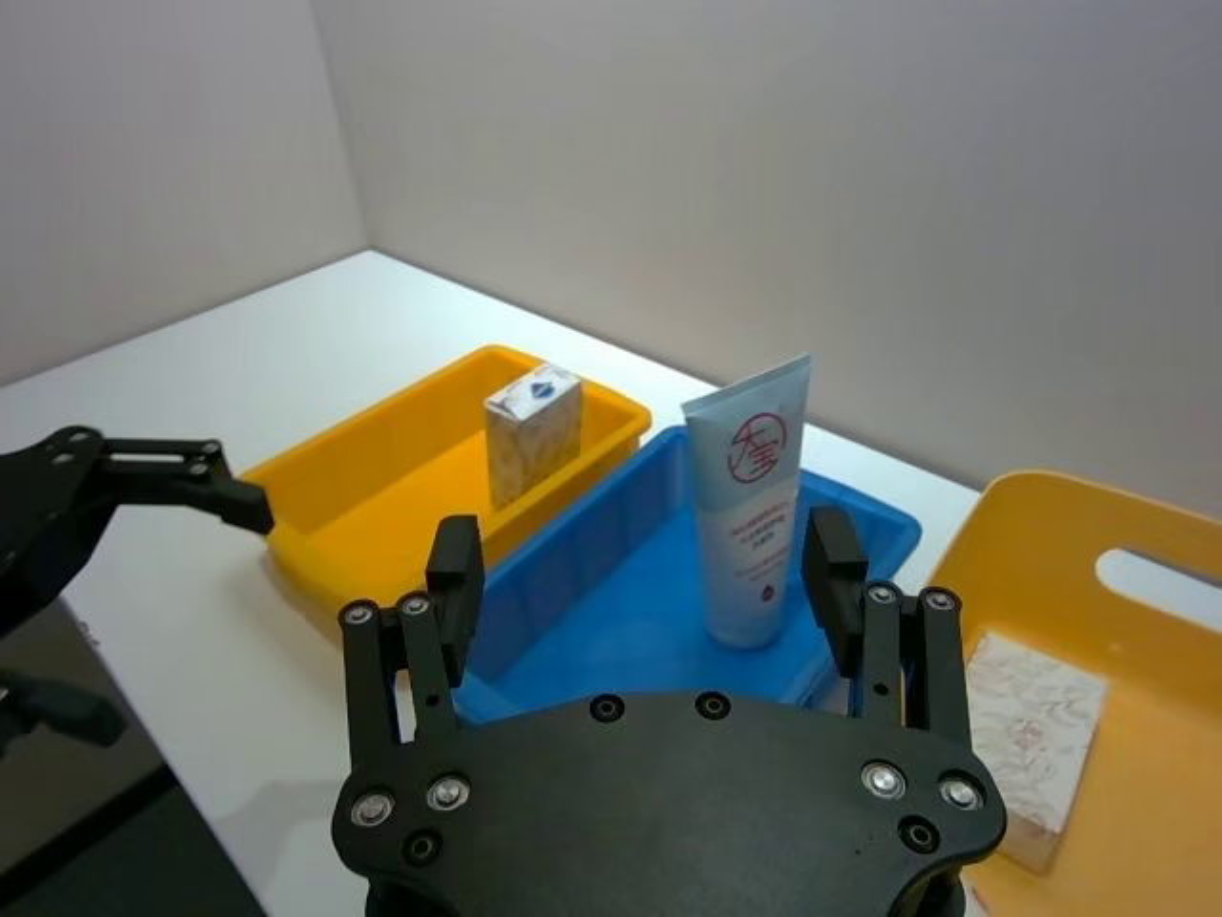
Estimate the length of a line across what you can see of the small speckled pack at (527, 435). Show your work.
True span ≈ 6.4 cm
Endpoints: (488, 438), (580, 432)
Span in the image = √((580 - 488)² + (438 - 432)²) = 92 px
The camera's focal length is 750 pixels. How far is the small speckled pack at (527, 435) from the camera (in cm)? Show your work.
Distance from the camera = focal length · true span / span in the image = 750 · 6.4 / 92 = 52.2 cm
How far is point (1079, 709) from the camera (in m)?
0.372
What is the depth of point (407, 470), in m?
0.590
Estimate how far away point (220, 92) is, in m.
0.799
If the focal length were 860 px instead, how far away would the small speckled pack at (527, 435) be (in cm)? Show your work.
Distance from the camera = focal length · true span / span in the image = 860 · 6.4 / 92 = 59.8 cm
